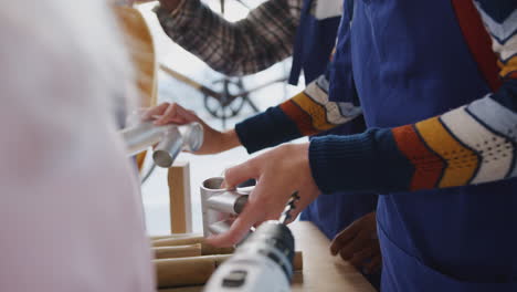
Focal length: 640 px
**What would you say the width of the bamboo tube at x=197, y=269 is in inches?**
1.5 in

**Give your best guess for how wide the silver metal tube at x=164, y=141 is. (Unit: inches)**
1.8 in

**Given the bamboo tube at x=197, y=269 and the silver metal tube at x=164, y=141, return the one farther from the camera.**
The bamboo tube

